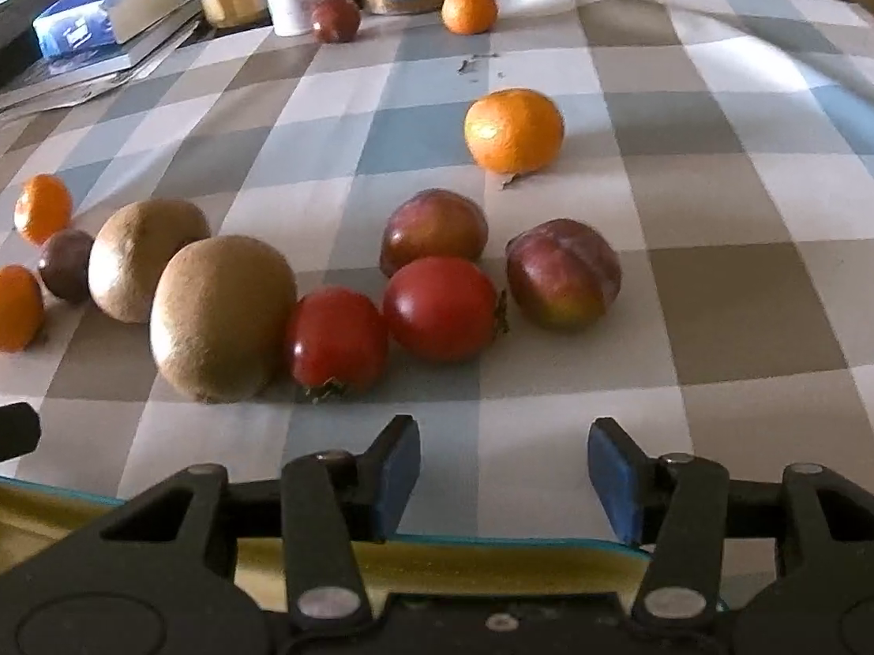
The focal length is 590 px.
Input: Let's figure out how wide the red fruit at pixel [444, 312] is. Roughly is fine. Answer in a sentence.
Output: Side to side, the width of the red fruit at pixel [444, 312] is about 36 mm.
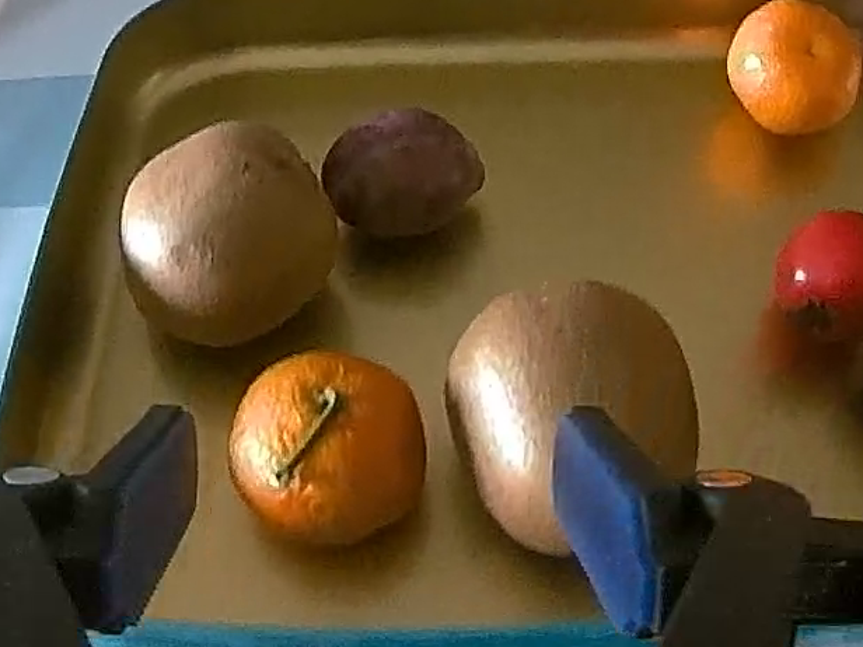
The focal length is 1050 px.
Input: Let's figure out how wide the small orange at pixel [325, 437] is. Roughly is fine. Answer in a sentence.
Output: Side to side, the width of the small orange at pixel [325, 437] is about 41 mm.
